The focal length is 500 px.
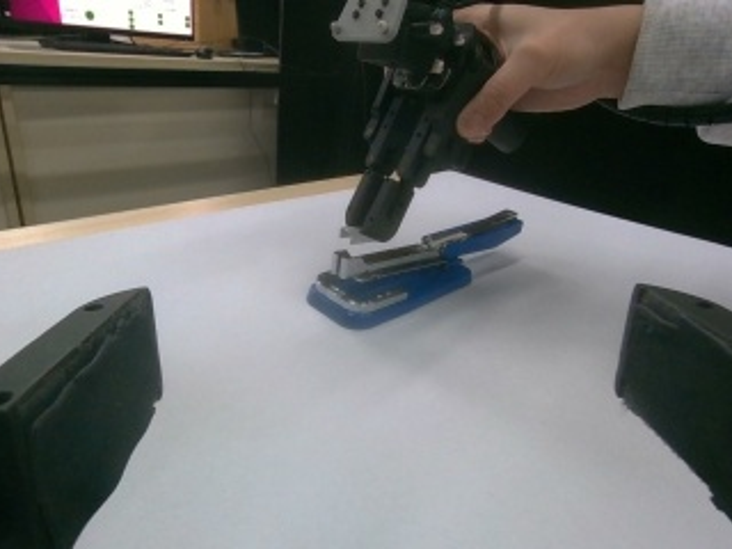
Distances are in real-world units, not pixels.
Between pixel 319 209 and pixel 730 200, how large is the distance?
0.582 metres

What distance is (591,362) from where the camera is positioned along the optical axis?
321 mm

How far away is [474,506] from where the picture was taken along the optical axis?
208 millimetres

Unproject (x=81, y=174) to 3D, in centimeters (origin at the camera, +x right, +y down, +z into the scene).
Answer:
(-83.4, -29.1, 140.2)

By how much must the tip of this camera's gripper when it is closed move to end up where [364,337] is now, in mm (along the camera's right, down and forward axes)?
(-4, 32, 200)

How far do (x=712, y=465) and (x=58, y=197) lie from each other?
162.6 centimetres

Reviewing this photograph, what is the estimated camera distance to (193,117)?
5.176 feet

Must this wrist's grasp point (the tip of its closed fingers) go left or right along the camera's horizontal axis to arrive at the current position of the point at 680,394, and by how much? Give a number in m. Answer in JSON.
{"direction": "right", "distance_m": 0.047}

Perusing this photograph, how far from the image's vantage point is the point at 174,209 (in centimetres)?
51.4

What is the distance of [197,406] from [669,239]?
0.555 m

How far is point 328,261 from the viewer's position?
1.333ft

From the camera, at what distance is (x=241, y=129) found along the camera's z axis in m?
1.712

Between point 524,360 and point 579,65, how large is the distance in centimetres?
18.4

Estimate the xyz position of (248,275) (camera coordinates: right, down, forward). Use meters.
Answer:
(-0.088, 0.001, 0.367)

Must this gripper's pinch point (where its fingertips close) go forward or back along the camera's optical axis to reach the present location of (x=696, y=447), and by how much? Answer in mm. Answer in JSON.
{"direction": "back", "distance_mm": 35}

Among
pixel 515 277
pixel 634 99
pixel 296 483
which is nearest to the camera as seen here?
pixel 296 483

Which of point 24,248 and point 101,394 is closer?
point 101,394

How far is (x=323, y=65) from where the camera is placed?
1.334 metres

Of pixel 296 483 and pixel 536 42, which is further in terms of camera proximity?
pixel 536 42

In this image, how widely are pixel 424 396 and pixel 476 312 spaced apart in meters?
0.113

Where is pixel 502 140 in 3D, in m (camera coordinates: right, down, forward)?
(0.100, -0.099, 0.374)

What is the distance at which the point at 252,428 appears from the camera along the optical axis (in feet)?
0.755

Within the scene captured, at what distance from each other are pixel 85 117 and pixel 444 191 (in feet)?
3.902

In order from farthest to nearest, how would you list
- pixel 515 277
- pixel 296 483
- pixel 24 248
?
pixel 515 277 → pixel 24 248 → pixel 296 483

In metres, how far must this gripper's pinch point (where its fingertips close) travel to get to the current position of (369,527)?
0.120

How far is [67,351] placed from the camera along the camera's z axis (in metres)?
0.066

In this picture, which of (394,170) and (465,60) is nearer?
(465,60)
